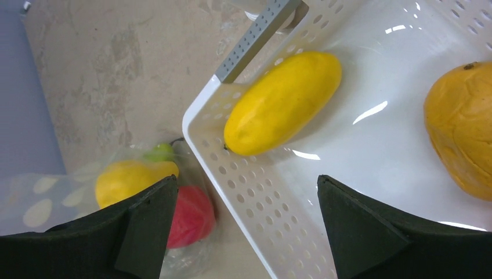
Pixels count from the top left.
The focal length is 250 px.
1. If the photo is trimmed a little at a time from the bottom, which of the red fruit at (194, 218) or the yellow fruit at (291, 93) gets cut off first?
The red fruit.
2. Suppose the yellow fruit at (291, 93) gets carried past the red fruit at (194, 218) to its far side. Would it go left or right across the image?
Left.
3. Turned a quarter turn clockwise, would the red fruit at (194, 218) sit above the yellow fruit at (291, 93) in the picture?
Yes.
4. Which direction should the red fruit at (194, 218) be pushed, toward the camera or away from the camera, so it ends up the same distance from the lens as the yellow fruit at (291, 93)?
Toward the camera.
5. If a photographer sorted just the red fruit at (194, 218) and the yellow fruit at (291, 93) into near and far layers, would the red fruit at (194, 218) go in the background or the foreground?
The background.
